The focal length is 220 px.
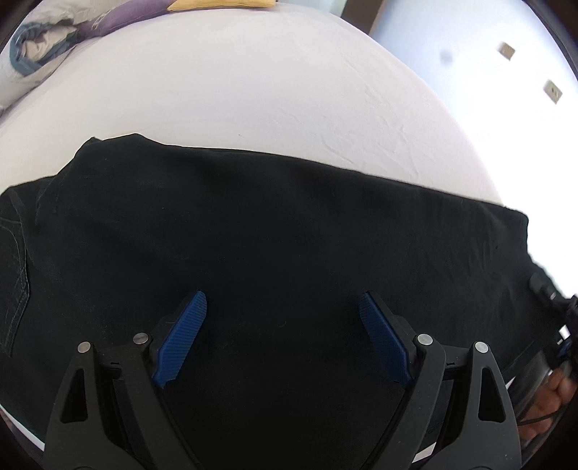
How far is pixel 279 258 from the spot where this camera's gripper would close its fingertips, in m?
0.020

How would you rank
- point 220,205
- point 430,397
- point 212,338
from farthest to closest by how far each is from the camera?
point 220,205
point 212,338
point 430,397

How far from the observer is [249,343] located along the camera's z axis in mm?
109

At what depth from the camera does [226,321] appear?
11.5cm

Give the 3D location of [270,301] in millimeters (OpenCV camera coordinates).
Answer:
(-8, 39, 123)

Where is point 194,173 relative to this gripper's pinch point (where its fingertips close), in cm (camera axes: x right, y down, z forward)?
(-6.8, -8.0, 2.7)

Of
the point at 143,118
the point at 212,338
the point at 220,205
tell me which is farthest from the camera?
the point at 143,118

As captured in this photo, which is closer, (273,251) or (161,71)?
(273,251)

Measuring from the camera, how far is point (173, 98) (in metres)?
0.233

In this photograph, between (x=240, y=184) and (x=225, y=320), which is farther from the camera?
(x=240, y=184)

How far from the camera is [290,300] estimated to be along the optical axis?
124 mm

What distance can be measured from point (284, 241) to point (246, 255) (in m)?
0.026

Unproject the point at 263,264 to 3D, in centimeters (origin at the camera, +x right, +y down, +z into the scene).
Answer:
(-1.2, 1.9, 13.4)

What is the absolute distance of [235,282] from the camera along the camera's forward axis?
0.418ft

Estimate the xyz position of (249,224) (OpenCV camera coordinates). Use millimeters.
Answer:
(-22, -5, 144)

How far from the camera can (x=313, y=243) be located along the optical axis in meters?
0.143

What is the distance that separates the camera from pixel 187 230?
14.0 cm

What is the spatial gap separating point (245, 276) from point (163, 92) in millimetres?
294

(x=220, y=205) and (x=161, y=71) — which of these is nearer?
(x=220, y=205)

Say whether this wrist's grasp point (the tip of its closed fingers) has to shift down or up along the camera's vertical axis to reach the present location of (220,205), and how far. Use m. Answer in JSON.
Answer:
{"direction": "up", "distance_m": 0.053}

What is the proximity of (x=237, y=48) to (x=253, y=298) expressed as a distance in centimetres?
47.0

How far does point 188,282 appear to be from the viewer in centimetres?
12.6

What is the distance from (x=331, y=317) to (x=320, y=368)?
0.101 feet

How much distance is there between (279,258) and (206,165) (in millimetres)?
91

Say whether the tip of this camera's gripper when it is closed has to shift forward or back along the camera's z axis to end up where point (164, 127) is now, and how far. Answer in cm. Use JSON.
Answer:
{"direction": "forward", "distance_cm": 7.7}

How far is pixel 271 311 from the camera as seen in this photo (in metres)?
0.120

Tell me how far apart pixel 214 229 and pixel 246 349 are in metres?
0.078
